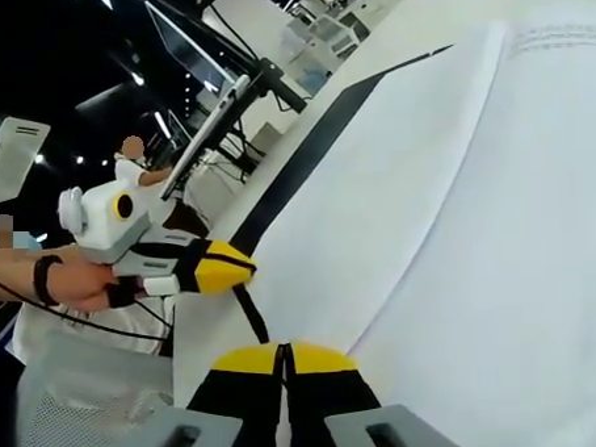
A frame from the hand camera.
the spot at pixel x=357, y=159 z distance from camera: 22.2 cm
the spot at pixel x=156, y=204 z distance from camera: 201.6 cm
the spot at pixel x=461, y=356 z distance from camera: 7.1 cm
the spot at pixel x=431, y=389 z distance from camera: 7.1 cm
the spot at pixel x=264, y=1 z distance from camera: 349.9 cm
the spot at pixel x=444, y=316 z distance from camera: 8.6 cm
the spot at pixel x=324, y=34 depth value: 269.8 cm
